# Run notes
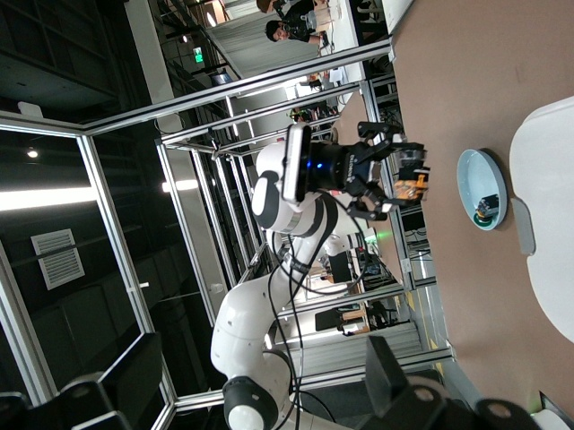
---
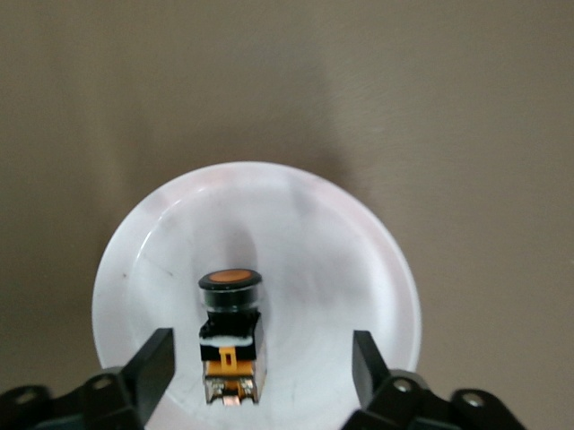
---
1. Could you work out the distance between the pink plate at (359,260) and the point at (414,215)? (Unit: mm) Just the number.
41
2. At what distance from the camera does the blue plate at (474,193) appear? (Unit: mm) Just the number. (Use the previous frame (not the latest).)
795
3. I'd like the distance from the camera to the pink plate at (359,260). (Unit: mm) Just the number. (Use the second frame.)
195
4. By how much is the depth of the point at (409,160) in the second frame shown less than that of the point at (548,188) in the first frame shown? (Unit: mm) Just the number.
134
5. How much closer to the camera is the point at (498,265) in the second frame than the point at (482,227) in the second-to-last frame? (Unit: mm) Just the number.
568
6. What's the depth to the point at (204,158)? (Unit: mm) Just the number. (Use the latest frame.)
201
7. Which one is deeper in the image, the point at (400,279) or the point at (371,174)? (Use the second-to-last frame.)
point at (400,279)
